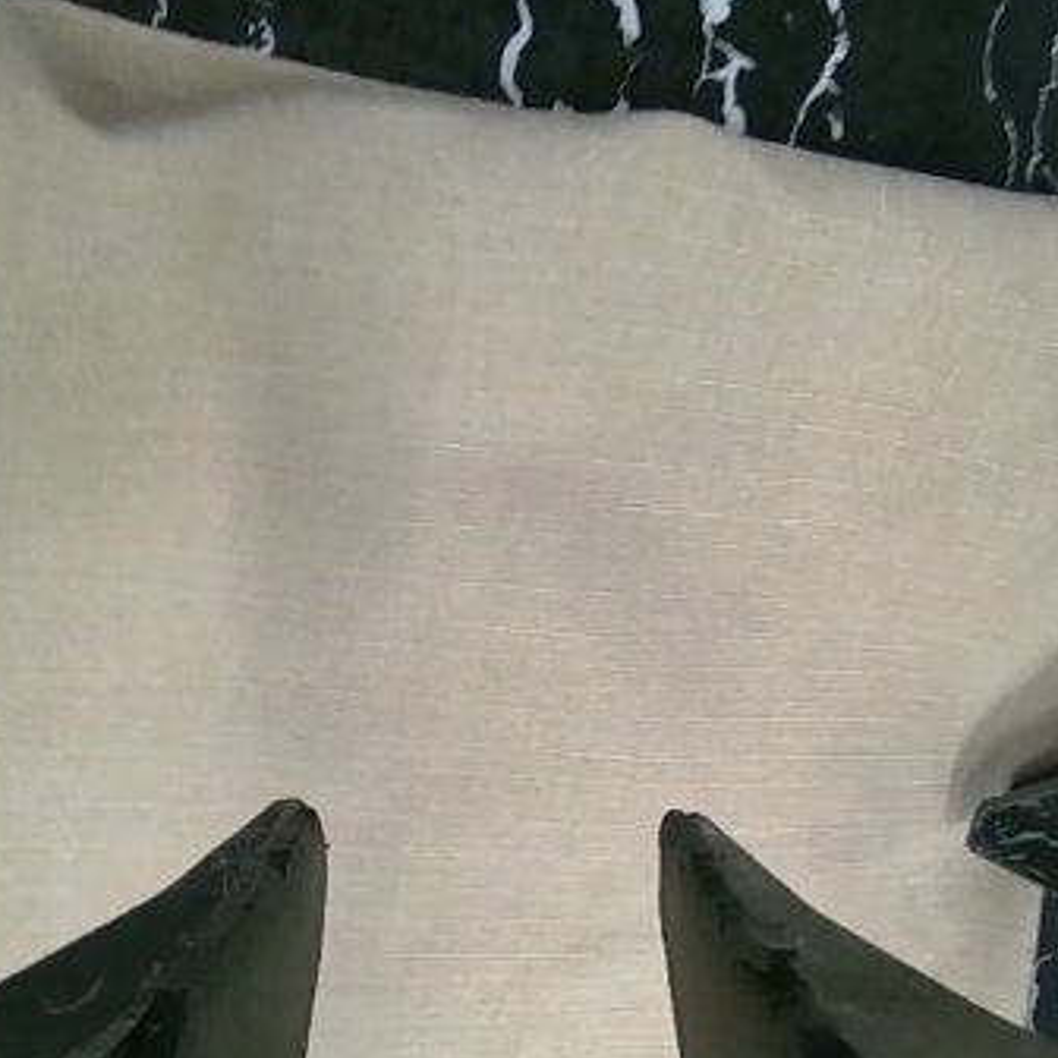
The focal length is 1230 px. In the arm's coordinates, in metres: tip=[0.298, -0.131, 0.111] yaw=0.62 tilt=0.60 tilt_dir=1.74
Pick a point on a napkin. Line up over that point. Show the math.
Napkin: pixel (543, 477)
Where the gripper would land: (356, 610)
Gap right in the image ≈ 0.038 m
Gap up in the image ≈ 0.026 m
Image right, in the arm's axes = (cos(yaw), sin(yaw)) = (cos(0.62), sin(0.62)) = (0.814, 0.581)
Image up, in the arm's axes = (-sin(yaw), cos(yaw)) = (-0.581, 0.814)
Move = gap right · image right + gap up · image up = 0.038 · (0.814, 0.581) + 0.026 · (-0.581, 0.814) = (0.016, 0.043) m
Target = tip + move = (0.298, -0.131) + (0.016, 0.043) = (0.314, -0.088) m
Distance to move = √(0.016² + 0.043²) = 0.046 m
Lined up before the move (within 0.02 m)? 0.046 ≥ 0.02, so no
